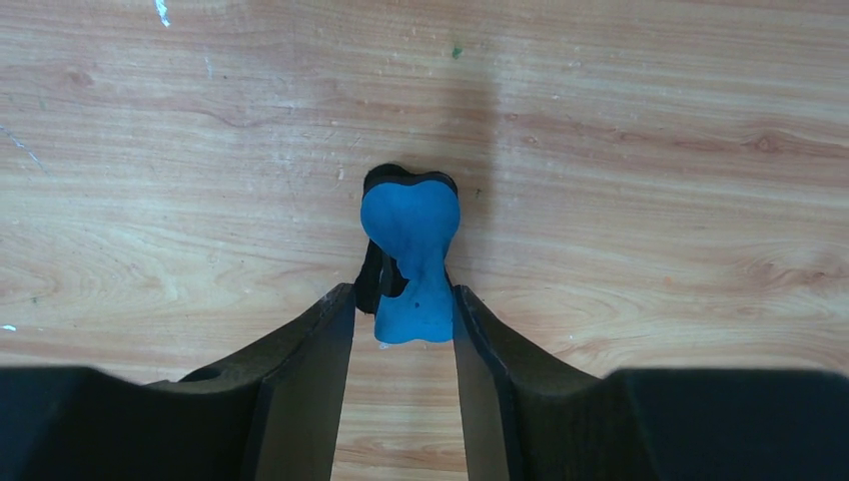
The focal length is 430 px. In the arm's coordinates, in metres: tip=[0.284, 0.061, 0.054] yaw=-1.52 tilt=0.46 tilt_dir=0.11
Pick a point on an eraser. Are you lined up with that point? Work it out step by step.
Eraser: at (410, 251)
Going straight down, the gripper lands at: (405, 274)
Gap right in the picture: about 0.003 m
Gap up in the picture: about 0.011 m
Picture right, in the arm's axes = (cos(yaw), sin(yaw)) = (cos(-1.52), sin(-1.52)) = (0.051, -0.999)
Picture up, in the arm's axes = (-sin(yaw), cos(yaw)) = (0.999, 0.051)
Move = gap right * picture right + gap up * picture up = 0.003 * (0.051, -0.999) + 0.011 * (0.999, 0.051) = (0.011, -0.002) m
New position = tip + move = (0.284, 0.061) + (0.011, -0.002) = (0.295, 0.059) m
Length of the move = sqrt(0.011^2 + (-0.002)^2) = 0.011 m
Lined up (within 0.02 m)? 0.011 < 0.02, so yes
